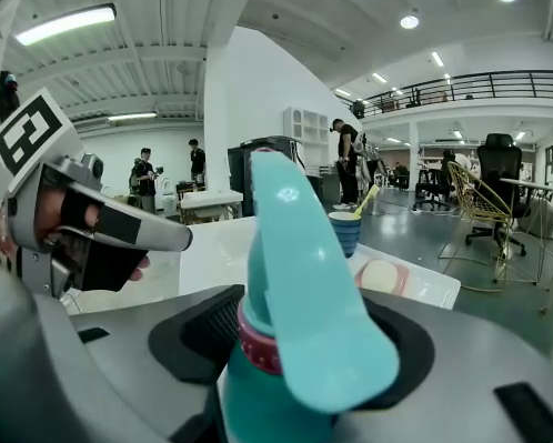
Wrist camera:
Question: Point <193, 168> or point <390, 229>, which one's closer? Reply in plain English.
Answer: That would be point <390, 229>.

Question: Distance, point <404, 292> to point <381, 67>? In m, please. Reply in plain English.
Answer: Approximately 6.77 m.

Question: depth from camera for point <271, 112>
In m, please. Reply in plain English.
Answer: Close to 2.61 m.

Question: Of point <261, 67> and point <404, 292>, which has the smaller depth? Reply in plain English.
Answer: That's point <404, 292>.

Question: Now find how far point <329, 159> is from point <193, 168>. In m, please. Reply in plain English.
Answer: I get 3.40 m.

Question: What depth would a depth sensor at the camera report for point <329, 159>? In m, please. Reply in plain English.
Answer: Roughly 3.30 m from the viewpoint.

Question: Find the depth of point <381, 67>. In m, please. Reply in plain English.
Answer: About 3.46 m from the camera.

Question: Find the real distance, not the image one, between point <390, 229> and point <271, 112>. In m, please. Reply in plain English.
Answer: Straight line: 2.66 m.

